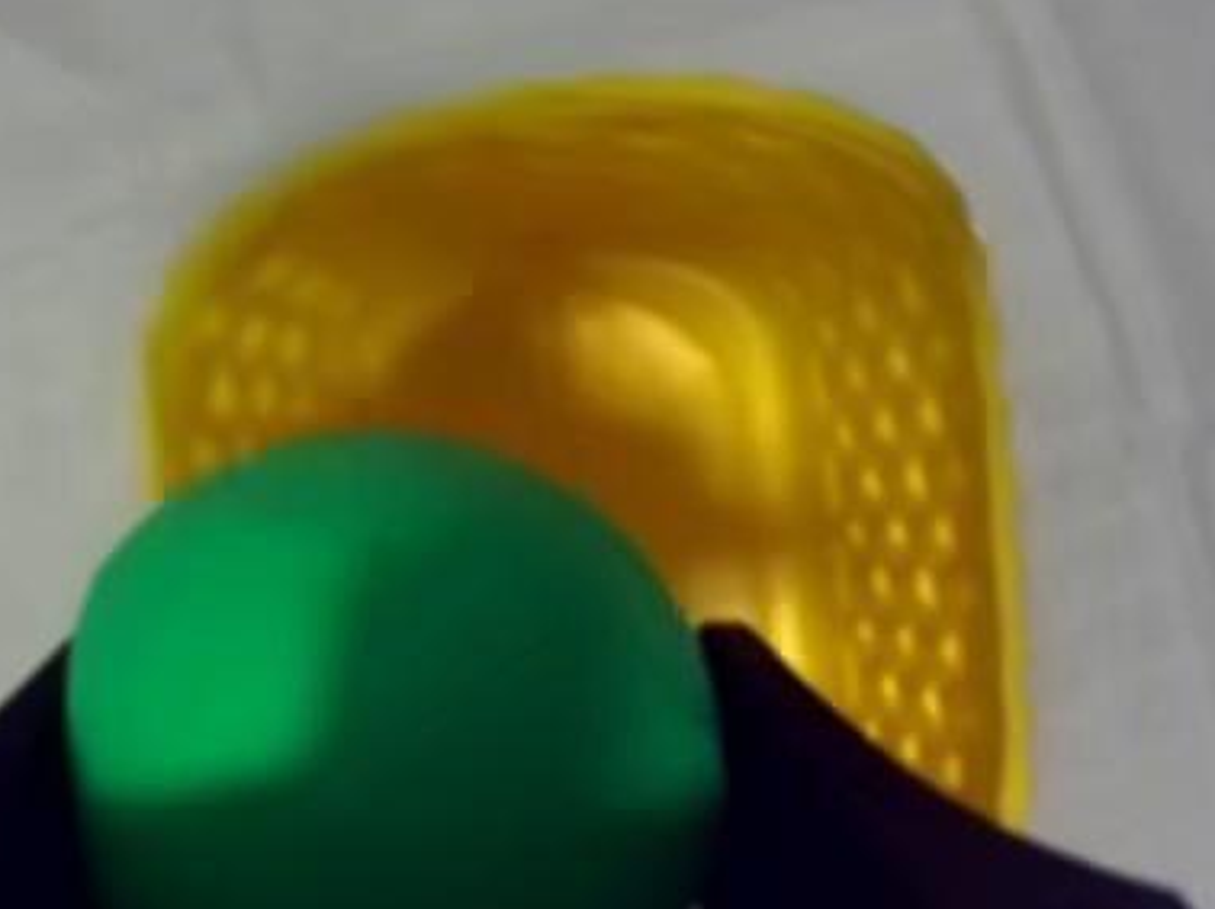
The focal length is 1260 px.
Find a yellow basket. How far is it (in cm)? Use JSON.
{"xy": [618, 274], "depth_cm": 34.0}
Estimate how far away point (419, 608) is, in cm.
10.2
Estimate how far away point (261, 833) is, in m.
0.095
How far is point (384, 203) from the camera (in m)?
0.279
